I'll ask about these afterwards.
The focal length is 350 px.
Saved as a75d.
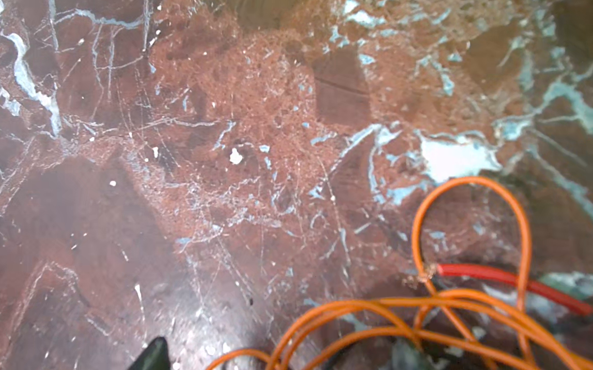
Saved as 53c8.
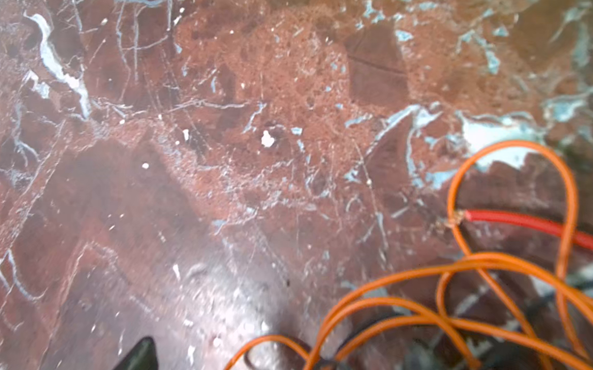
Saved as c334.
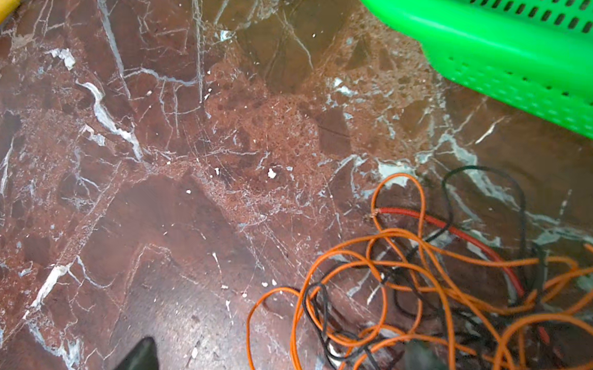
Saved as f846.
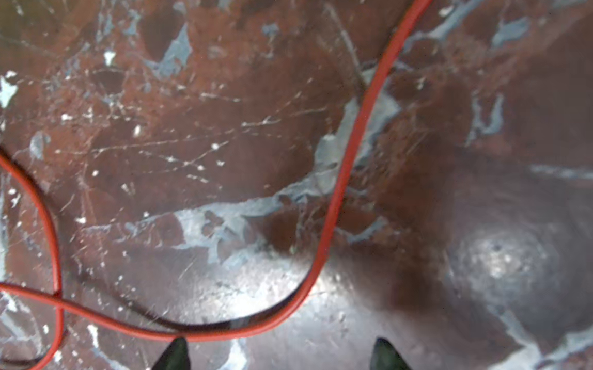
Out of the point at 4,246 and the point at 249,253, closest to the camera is the point at 249,253.
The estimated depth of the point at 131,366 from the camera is 15.0 centimeters.
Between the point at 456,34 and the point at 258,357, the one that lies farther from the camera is the point at 258,357.
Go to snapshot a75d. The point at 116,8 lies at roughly 19.2 centimeters from the camera.
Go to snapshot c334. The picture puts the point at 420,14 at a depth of 12.2 centimeters.
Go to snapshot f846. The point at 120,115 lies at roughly 11.8 centimeters from the camera.
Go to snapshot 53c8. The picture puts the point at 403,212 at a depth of 11.5 centimeters.
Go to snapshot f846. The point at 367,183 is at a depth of 10.5 centimeters.
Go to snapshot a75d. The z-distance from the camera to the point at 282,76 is 14.1 centimeters.
